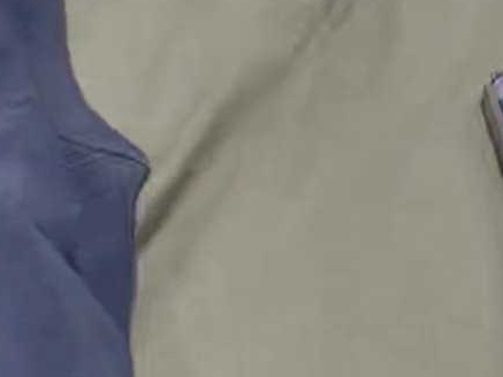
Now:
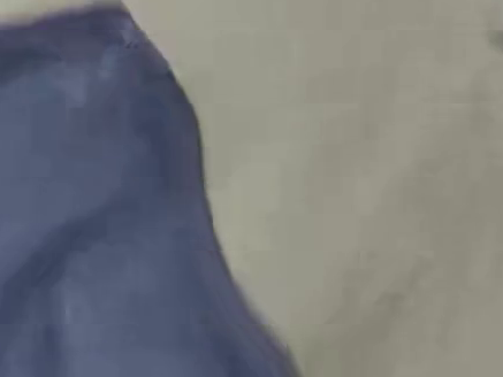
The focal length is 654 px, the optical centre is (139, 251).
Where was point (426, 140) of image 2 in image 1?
out of view
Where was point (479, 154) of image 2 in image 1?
out of view
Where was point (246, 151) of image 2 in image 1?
[117, 11]
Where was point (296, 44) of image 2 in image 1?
out of view
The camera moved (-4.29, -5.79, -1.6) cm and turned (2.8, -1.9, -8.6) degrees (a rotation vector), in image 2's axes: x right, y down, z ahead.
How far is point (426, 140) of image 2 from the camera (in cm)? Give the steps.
In image 1: out of view, so can't triangulate
Depth ~ 36.0 cm
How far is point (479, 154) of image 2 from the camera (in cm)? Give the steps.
In image 1: out of view, so can't triangulate
Depth ~ 34.6 cm
